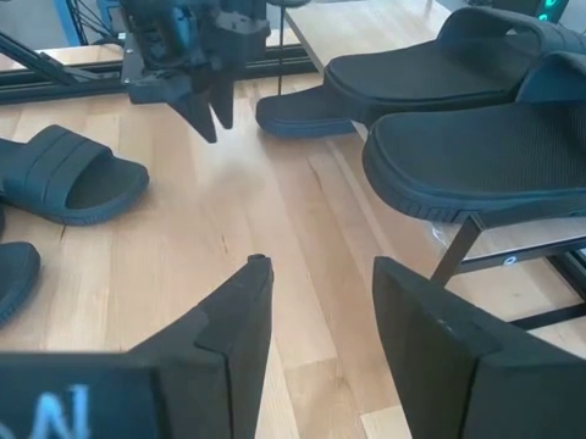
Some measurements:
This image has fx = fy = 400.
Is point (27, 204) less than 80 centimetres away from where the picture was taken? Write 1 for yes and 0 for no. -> 1
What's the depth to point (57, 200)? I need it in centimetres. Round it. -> ~40 centimetres
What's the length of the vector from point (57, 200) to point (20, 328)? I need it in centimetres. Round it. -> ~13 centimetres
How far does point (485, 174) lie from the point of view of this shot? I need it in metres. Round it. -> ~0.22 metres
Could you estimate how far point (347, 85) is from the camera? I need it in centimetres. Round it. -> ~29 centimetres
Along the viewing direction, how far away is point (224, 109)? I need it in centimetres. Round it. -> ~47 centimetres
